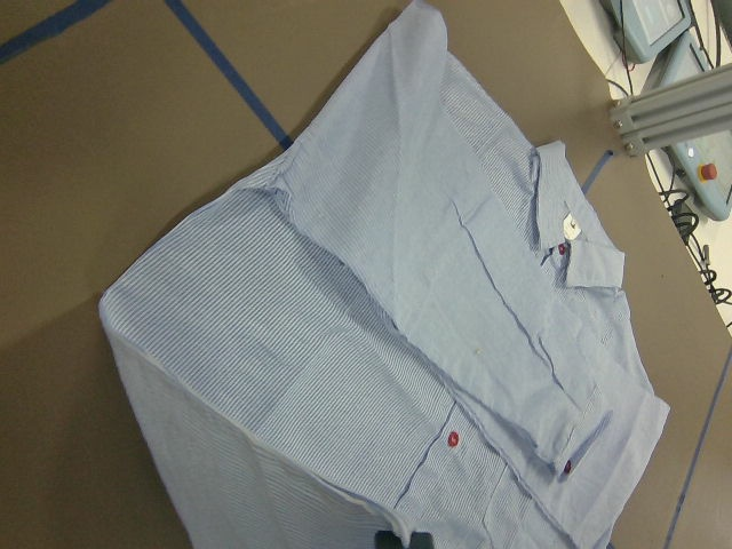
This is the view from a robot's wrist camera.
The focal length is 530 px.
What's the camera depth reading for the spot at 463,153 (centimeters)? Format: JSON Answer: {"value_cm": 49.3}
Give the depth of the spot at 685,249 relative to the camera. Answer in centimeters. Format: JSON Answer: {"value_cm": 73.7}
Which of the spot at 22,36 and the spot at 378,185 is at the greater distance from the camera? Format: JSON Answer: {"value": "spot at 378,185"}
